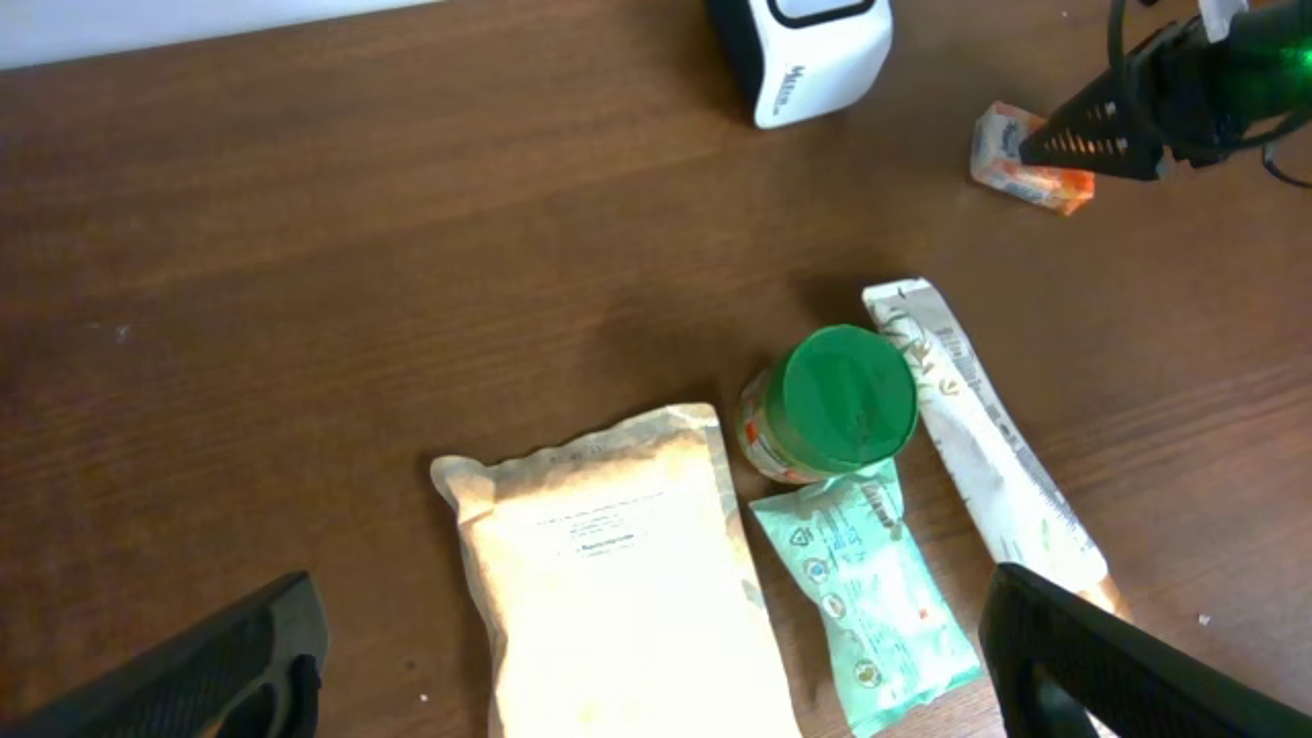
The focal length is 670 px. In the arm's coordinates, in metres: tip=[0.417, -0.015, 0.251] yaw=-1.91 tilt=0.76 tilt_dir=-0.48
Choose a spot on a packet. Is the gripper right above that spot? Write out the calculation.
Packet: pixel (607, 556)
Spot straight below the gripper: (588, 581)
Gap right in the picture ≈ 0.009 m
Gap up in the picture ≈ 0.012 m
Picture right, in the arm's axes = (cos(yaw), sin(yaw)) = (cos(-1.91), sin(-1.91)) = (-0.333, -0.943)
Picture up, in the arm's axes = (-sin(yaw), cos(yaw)) = (0.943, -0.333)
Move = gap right × picture right + gap up × picture up = 0.009 × (-0.333, -0.943) + 0.012 × (0.943, -0.333) = (0.008, -0.012) m
Goal = tip + move = (0.417, -0.015) + (0.008, -0.012) = (0.425, -0.027) m
Distance to move = √(0.008² + (-0.012)²) = 0.014 m
Lined up (within 0.02 m)? 0.014 < 0.02, so yes
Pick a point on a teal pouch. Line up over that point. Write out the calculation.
Teal pouch: pixel (905, 659)
Spot straight below the gripper: (588, 581)
Gap right in the picture ≈ 0.154 m
Gap up in the picture ≈ -0.036 m
Picture right, in the arm's axes = (cos(yaw), sin(yaw)) = (cos(-1.91), sin(-1.91)) = (-0.333, -0.943)
Picture up, in the arm's axes = (-sin(yaw), cos(yaw)) = (0.943, -0.333)
Move = gap right × picture right + gap up × picture up = 0.154 × (-0.333, -0.943) + (-0.036) × (0.943, -0.333) = (-0.085, -0.133) m
Goal = tip + move = (0.417, -0.015) + (-0.085, -0.133) = (0.332, -0.148) m
Distance to move = √((-0.085)² + (-0.133)²) = 0.158 m
Lined up before the move (within 0.02 m)? 0.158 ≥ 0.02, so no
